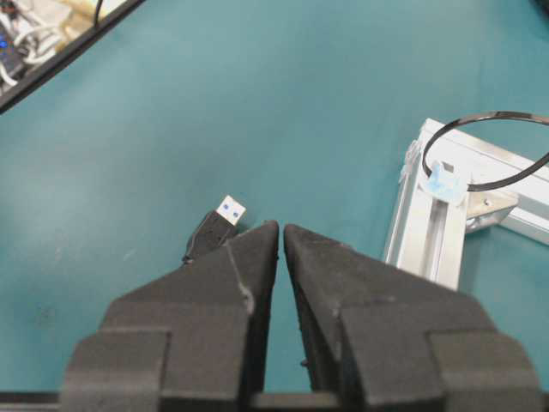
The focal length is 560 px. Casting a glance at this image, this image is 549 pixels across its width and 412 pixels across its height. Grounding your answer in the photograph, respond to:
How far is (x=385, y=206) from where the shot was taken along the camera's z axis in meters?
0.301

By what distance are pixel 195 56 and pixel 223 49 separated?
2.0 centimetres

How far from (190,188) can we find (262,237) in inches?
6.32

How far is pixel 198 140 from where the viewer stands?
29.6 centimetres

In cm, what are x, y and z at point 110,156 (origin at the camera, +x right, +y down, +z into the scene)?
(-8.0, -2.8, 27.6)

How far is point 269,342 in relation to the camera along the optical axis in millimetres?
238

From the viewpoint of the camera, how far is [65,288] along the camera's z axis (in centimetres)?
23.0

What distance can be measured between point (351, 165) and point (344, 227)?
1.74 inches

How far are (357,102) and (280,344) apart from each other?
6.78 inches

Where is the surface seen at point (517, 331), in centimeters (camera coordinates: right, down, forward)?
(12.1, 5.8, 27.2)

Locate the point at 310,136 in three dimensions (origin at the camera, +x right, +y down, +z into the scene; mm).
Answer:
(23, -44, 319)

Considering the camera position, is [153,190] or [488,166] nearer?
[153,190]

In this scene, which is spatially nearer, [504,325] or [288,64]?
[504,325]

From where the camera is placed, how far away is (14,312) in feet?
0.721

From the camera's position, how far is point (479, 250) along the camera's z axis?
0.979 ft

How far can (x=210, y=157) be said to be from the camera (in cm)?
29.2

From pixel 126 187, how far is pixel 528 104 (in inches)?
11.23

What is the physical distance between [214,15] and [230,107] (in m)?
0.085

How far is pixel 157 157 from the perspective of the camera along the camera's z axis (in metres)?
0.283

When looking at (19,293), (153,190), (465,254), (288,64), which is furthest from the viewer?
(288,64)

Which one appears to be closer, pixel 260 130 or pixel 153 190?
pixel 153 190

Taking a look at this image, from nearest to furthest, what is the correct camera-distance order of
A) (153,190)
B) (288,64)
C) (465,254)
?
(153,190)
(465,254)
(288,64)

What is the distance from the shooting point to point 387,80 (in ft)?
1.204
